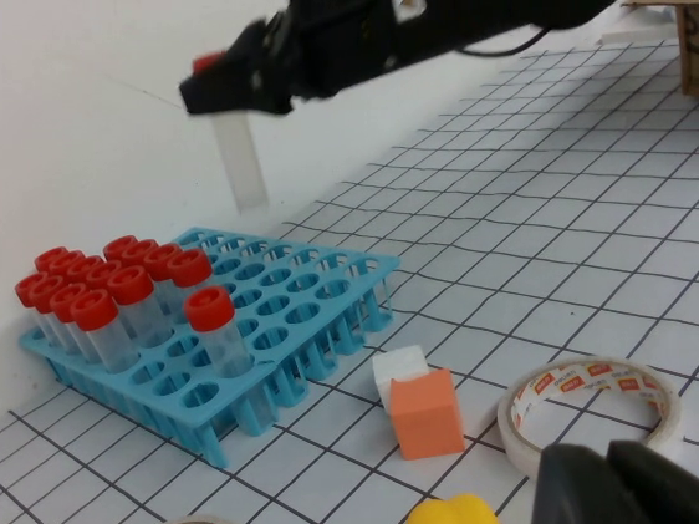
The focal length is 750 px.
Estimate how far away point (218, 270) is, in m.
0.63
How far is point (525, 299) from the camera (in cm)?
53.6
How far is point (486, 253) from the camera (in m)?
0.61
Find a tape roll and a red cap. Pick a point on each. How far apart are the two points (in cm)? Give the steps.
Tape roll: pixel (565, 376), depth ≈ 43.9 cm
Red cap: pixel (208, 308), depth ≈ 44.9 cm
Offset in the image plane ≈ 21.1 cm
Depth offset = 44.9 − 43.9 = 1.0 cm
Straight-line distance = √(offset in the image plane² + depth offset²) = √(21.1² + 1.0²) = 21.1 cm
